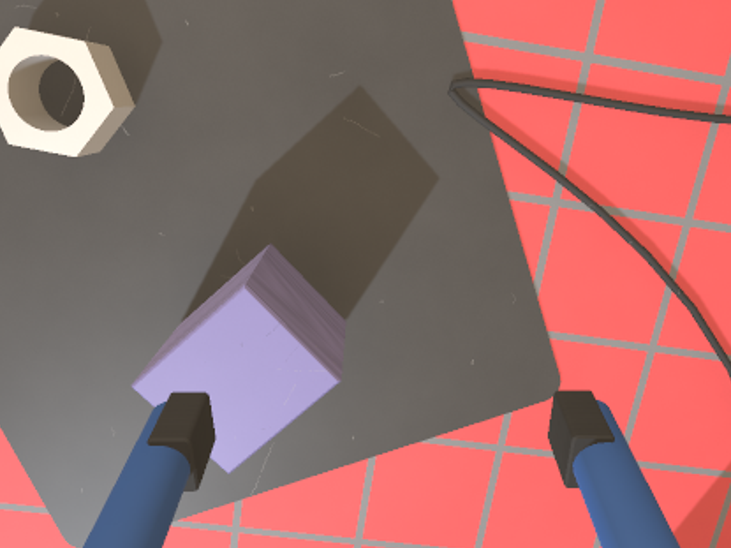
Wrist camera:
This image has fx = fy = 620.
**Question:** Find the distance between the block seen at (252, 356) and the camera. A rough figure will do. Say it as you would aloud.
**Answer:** twenty centimetres

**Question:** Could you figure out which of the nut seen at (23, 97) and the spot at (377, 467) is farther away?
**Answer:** the spot at (377, 467)

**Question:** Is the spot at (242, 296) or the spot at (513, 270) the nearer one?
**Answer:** the spot at (242, 296)

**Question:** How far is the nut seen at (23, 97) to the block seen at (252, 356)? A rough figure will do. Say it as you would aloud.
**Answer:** twelve centimetres

